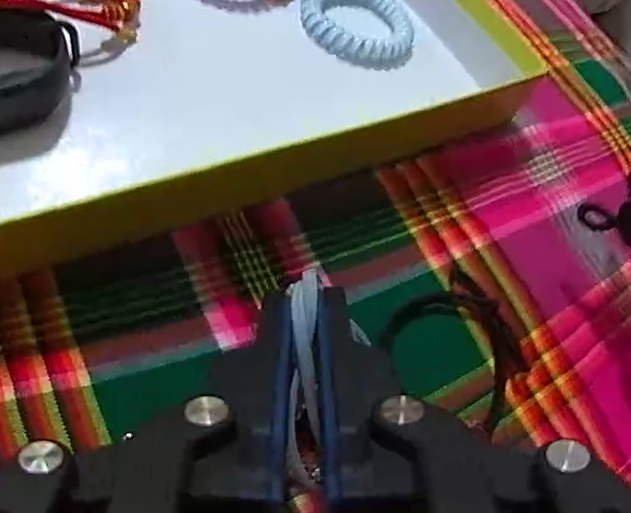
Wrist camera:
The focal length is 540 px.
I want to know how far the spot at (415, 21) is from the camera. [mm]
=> That's 248 mm.
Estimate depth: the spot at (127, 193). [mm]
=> The camera is 121 mm from the spot at (127, 193).
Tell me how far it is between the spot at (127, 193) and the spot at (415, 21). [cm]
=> Roughly 18.9 cm in a straight line.
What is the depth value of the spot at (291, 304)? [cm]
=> Depth: 12.1 cm.
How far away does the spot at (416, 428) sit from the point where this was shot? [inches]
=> The camera is 3.1 in from the spot at (416, 428).
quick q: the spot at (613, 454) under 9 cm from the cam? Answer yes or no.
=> no
